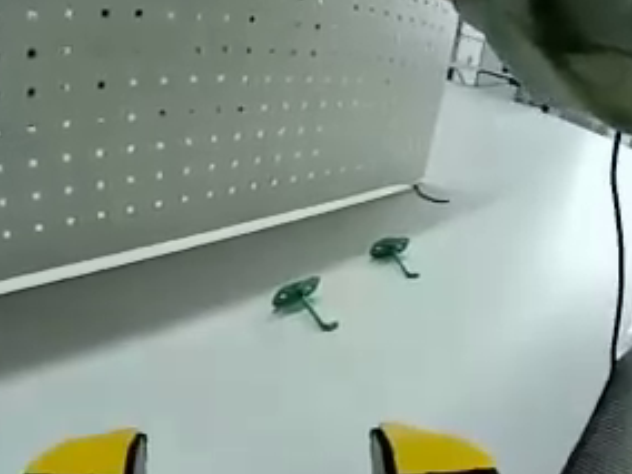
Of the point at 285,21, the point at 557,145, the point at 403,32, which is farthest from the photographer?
the point at 557,145

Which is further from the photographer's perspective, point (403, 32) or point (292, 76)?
point (403, 32)

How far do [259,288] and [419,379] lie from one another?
0.489ft

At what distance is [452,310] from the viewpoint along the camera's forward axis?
404 millimetres

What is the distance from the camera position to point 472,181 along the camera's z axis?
2.469ft

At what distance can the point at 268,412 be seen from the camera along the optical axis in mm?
270

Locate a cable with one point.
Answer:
(619, 248)

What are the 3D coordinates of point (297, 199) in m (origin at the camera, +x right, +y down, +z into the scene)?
(-0.020, -0.040, 0.500)

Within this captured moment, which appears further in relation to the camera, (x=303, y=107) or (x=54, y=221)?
(x=303, y=107)

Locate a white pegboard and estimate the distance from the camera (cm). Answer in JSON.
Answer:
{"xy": [47, 25], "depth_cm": 24.4}

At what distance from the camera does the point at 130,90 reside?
309mm

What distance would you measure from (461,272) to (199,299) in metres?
0.267

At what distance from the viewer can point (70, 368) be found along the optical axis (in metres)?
0.261

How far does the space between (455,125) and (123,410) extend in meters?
1.081

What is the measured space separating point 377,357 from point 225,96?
23.9 centimetres

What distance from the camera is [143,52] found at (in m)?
0.303

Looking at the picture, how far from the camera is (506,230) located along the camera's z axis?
59.1 centimetres

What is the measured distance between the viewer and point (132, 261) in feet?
1.246

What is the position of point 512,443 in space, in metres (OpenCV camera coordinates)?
(0.135, 0.138, 0.275)
